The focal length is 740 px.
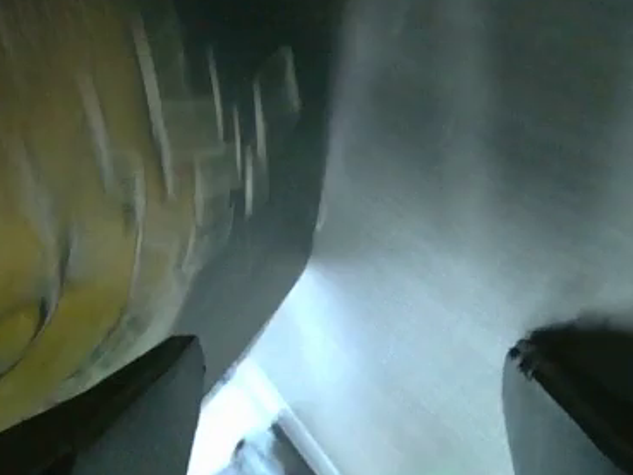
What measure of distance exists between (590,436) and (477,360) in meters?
0.07

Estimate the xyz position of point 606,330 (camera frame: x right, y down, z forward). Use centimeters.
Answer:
(4.6, 1.5, 11.5)

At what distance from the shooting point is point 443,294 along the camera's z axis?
0.537 feet

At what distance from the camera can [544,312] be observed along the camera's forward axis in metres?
0.13

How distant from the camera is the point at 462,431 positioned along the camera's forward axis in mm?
195

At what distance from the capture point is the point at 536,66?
0.10m

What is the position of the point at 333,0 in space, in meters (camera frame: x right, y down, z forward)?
(0.003, -0.044, 0.140)

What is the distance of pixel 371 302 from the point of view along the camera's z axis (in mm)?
211

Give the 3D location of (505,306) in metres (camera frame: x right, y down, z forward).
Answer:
(0.037, 0.013, 0.141)

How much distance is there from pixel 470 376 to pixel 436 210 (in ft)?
0.15

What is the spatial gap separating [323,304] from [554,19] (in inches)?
6.90

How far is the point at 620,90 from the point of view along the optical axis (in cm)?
8.9

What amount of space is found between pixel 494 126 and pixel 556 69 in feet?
0.07

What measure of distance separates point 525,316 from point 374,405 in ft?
0.45

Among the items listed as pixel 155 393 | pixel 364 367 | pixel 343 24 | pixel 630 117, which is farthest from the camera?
pixel 364 367

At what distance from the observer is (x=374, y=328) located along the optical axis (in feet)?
0.72

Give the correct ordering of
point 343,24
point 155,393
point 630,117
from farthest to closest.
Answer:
point 343,24
point 155,393
point 630,117

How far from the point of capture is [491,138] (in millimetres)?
119

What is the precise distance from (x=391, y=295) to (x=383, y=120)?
57 mm

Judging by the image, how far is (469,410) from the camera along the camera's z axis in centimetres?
18.3

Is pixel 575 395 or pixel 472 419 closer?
pixel 575 395

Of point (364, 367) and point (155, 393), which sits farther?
point (364, 367)
